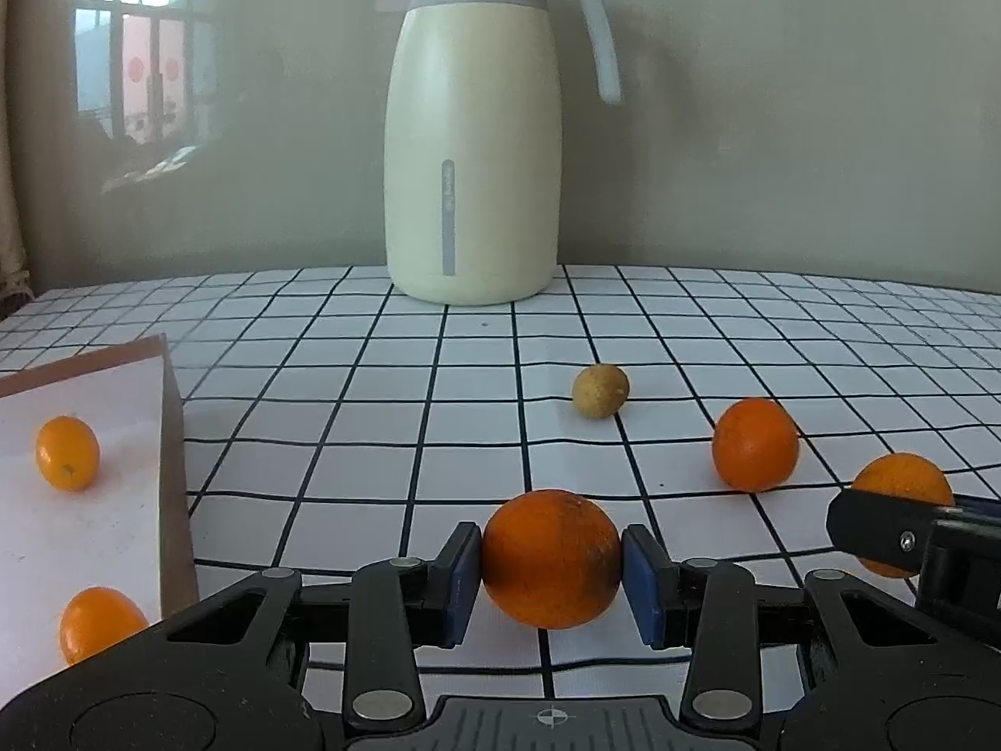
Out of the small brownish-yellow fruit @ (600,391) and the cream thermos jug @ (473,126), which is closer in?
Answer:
The small brownish-yellow fruit, I think.
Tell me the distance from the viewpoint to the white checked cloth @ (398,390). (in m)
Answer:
The camera is 0.296m from the white checked cloth @ (398,390).
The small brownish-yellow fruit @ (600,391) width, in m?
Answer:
That'd be about 0.028m.
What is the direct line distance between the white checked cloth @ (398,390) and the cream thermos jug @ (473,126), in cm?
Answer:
My estimate is 18.0cm.
